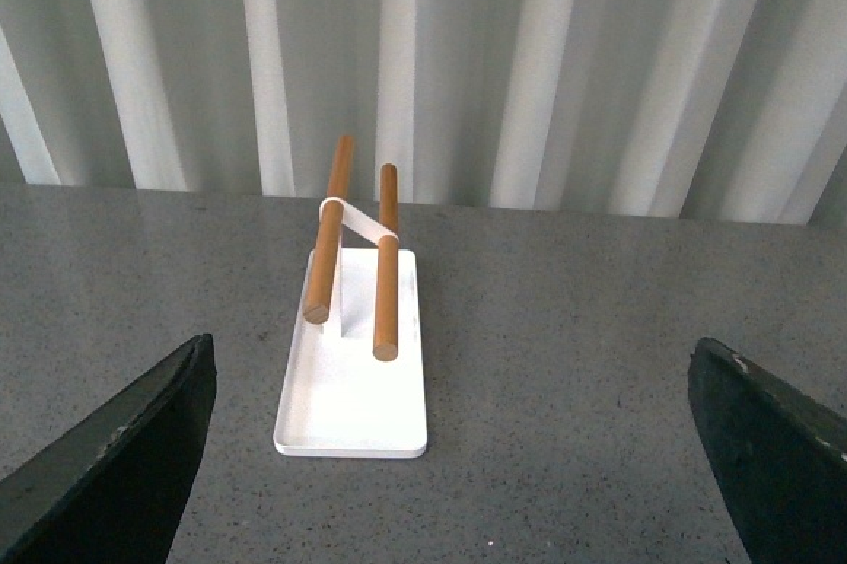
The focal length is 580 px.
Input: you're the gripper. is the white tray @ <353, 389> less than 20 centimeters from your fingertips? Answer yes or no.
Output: no
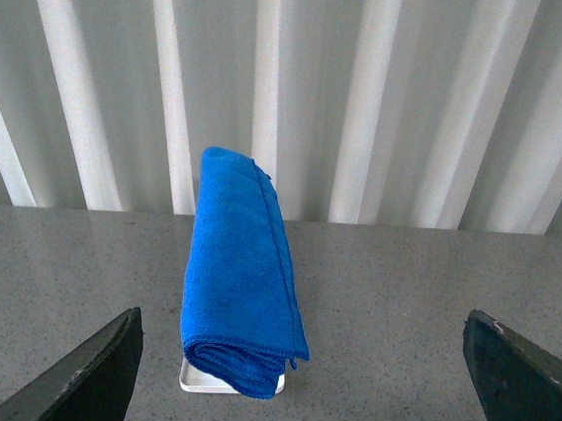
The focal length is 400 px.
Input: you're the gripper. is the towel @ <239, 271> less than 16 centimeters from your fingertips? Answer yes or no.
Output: no
